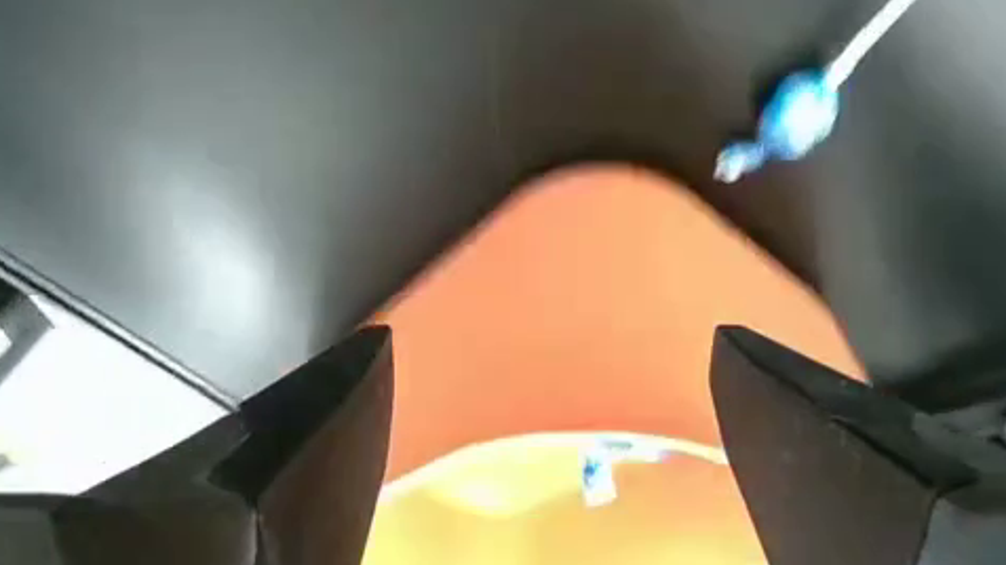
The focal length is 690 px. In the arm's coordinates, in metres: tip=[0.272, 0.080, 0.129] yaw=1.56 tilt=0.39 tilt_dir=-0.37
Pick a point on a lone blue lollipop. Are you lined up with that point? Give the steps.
Lone blue lollipop: pixel (796, 108)
Spot straight below the gripper: (585, 17)
Error right in the image ≈ 0.066 m
Error up in the image ≈ -0.022 m
Image right, in the arm's axes = (cos(yaw), sin(yaw)) = (cos(1.56), sin(1.56)) = (0.011, 1.000)
Image up, in the arm's axes = (-sin(yaw), cos(yaw)) = (-1.000, 0.011)
Move = error right · image right + error up · image up = 0.066 · (0.011, 1.000) + (-0.022) · (-1.000, 0.011) = (0.023, 0.066) m
New position = tip + move = (0.272, 0.080) + (0.023, 0.066) = (0.295, 0.146) m
Distance to move = √(0.023² + 0.066²) = 0.070 m
Lined up (within 0.02 m)? 0.070 ≥ 0.02, so no
